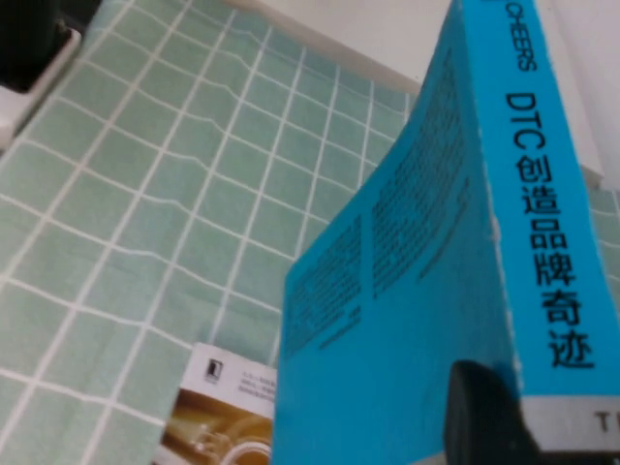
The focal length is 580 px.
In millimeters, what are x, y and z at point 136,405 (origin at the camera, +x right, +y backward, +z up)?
(-85, -302, -85)

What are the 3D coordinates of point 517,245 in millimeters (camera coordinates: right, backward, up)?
(41, -112, -1)

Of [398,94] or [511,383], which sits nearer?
[511,383]

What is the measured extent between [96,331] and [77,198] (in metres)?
0.091

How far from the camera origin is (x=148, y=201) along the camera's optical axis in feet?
1.258

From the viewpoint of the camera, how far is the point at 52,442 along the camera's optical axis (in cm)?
27.6

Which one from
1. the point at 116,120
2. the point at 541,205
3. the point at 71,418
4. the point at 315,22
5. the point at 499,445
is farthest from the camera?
the point at 315,22

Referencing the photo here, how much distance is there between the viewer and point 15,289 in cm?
30.8

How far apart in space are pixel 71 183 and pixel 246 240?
118 mm

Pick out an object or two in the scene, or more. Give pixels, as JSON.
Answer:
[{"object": "white book", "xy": [224, 426]}]

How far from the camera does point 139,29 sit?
490 millimetres

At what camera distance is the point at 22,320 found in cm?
30.1

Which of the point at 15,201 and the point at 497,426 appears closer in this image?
the point at 497,426

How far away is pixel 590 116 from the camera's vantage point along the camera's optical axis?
2.274 ft

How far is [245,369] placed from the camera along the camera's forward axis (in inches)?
12.73

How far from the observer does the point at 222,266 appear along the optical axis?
384mm

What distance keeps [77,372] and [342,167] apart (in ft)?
0.944

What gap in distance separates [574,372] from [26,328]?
277 millimetres
